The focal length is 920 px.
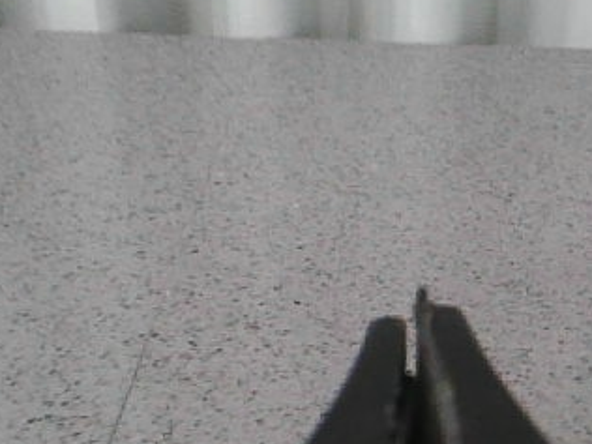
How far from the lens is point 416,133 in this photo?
0.560 m

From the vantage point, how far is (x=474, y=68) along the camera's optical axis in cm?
64.2

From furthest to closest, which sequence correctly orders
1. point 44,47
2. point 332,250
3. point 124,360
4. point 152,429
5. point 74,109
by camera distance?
point 44,47 → point 74,109 → point 332,250 → point 124,360 → point 152,429

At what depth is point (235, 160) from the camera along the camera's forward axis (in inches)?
21.07

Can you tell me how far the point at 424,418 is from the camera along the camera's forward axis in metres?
0.092

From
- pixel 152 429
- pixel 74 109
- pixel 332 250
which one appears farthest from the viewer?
pixel 74 109

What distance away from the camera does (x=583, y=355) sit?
1.278 feet

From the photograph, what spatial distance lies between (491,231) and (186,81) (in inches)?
10.02

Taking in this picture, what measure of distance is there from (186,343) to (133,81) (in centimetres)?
27.3

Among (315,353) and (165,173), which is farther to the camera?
(165,173)

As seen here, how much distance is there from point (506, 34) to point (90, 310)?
1.371 ft

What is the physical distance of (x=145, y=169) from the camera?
526 mm

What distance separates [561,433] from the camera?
35.3cm

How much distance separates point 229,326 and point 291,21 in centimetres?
33.4

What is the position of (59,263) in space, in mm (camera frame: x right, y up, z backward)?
(-110, -18, -454)

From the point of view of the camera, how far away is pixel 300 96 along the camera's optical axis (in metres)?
0.604

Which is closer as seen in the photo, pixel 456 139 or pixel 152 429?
pixel 152 429

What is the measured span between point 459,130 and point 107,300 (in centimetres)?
24.6

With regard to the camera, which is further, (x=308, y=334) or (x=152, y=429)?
(x=308, y=334)

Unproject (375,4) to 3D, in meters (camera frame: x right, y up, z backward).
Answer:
(0.060, 0.166, -0.691)

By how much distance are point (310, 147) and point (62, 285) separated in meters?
0.172

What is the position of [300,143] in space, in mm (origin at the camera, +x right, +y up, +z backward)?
(3, 47, -549)

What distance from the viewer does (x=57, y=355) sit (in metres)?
0.400
